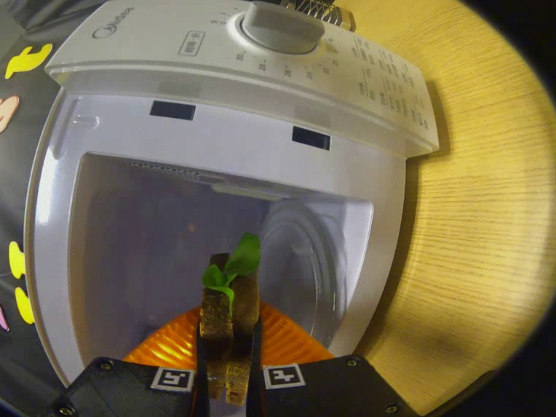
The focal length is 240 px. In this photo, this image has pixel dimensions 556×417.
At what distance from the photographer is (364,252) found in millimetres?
153

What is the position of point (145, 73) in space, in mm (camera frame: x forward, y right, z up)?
(81, -57, 74)

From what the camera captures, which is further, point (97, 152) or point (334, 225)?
point (334, 225)

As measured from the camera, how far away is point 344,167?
0.144 metres

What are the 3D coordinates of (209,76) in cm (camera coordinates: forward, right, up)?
(9.0, -2.8, 7.0)

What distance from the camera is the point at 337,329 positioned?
5.89 inches

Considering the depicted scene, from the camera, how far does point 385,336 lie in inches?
6.19

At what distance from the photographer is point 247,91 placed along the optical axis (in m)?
0.104

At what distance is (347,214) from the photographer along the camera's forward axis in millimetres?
166

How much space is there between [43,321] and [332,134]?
0.226 meters

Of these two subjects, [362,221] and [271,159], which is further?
[362,221]

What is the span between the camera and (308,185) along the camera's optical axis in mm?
135

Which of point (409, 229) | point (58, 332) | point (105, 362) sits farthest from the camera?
point (409, 229)

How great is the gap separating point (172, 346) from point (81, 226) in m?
0.088

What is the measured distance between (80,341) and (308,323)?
168 mm

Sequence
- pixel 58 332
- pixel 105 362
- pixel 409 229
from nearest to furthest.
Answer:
pixel 105 362
pixel 58 332
pixel 409 229

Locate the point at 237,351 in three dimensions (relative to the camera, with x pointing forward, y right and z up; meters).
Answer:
(0.092, -0.015, -0.077)

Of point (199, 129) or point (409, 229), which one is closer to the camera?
point (199, 129)

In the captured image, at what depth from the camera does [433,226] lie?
0.480 ft

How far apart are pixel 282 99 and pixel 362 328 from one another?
0.190m

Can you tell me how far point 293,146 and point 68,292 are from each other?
15.9 cm

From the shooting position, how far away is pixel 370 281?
0.517 feet

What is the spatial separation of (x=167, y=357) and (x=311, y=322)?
0.126 m
